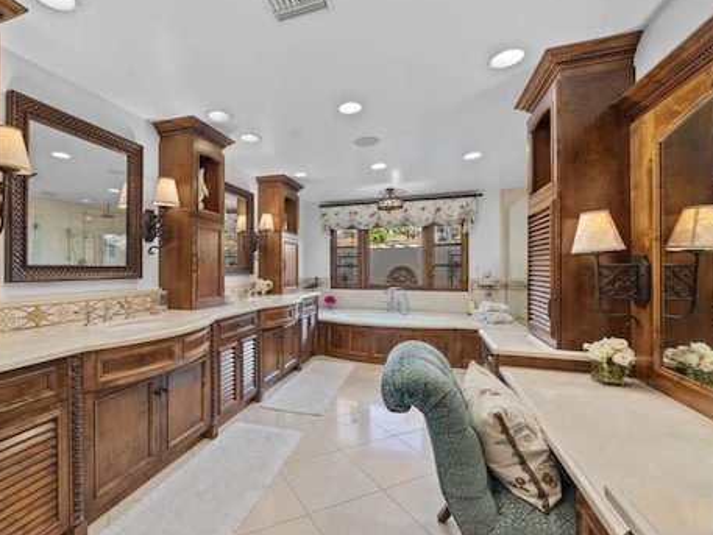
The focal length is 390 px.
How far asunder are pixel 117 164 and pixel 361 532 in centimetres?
268

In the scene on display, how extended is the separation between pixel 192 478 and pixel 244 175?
316 cm

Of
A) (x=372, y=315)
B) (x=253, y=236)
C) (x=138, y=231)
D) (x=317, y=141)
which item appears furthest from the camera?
(x=372, y=315)

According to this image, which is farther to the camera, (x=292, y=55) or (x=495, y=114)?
(x=495, y=114)

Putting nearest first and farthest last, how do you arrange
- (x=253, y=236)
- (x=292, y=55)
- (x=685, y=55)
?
(x=685, y=55), (x=292, y=55), (x=253, y=236)

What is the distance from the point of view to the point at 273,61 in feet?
6.68

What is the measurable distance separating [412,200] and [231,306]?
131 inches

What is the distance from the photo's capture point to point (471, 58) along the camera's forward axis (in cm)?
216

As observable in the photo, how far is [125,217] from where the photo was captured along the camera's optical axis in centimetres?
253

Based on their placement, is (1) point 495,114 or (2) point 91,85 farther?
(1) point 495,114

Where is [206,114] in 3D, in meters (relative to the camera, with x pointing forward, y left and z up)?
(2.70, 1.11, 1.12)

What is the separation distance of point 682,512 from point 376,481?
1665 millimetres

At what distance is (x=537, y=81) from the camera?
91.1 inches

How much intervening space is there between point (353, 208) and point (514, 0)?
13.7 feet

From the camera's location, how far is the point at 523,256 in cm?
535

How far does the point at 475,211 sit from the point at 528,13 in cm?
371

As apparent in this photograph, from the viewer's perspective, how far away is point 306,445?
2642mm

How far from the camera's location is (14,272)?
1787 millimetres

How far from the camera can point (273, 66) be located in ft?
6.84

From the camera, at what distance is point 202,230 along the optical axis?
9.79 ft

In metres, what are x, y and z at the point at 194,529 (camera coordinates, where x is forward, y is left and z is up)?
(1.71, 0.77, -1.24)

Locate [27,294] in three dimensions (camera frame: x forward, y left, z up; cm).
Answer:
(186, 181, -14)

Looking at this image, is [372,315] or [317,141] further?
[372,315]
